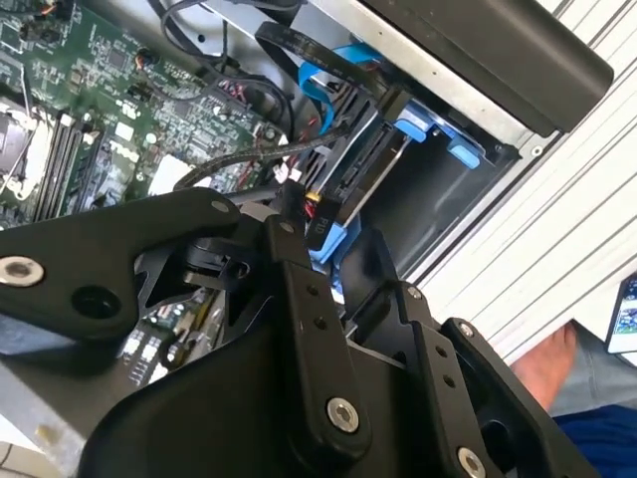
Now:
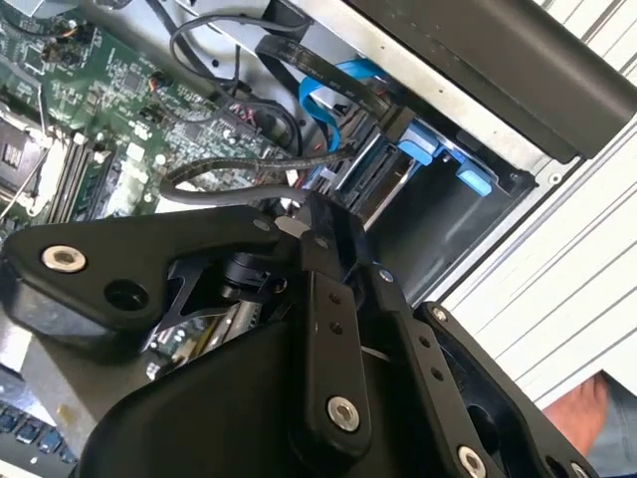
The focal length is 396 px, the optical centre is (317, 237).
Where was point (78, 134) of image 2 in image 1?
[64, 116]
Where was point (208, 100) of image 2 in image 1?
[196, 76]
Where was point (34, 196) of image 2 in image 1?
[21, 180]
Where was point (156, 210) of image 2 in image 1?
[149, 189]
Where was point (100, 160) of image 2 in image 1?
[89, 141]
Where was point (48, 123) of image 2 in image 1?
[31, 105]
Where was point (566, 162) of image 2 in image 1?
[547, 136]
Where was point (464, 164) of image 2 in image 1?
[454, 139]
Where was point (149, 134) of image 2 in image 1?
[138, 113]
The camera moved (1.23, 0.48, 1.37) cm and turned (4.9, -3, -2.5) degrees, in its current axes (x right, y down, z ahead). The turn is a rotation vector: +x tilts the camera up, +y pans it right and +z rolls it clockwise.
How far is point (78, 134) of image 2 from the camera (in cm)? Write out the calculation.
Match in image 1: (64, 116)
Lens distortion: small
Without the rotation = (64, 116) rotated by (-4.9, 3, 2.5) degrees = (102, 145)
Parallax in x = 102 - 78 = 24 px
Pixels from centre = 102 - 317 = -215 px
Depth = (focal length * move right - pixels from centre * move ahead) / parallax = (396 * 1.23 - (-215) * 1.37) / 24 = (487.08 - (-294.55)) / 24 = 781.63 / 24 = 32.6 cm
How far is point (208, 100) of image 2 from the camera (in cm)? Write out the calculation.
Match in image 1: (196, 76)
Lens distortion: small
Without the rotation = (196, 76) rotated by (-4.9, 3, 2.5) degrees = (228, 112)
Parallax in x = 228 - 208 = 20 px
Pixels from centre = 228 - 317 = -89 px
Depth = (focal length * move right - pixels from centre * move ahead) / parallax = (396 * 1.23 - (-89) * 1.37) / 20 = (487.08 - (-121.93)) / 20 = 609.01 / 20 = 30.5 cm
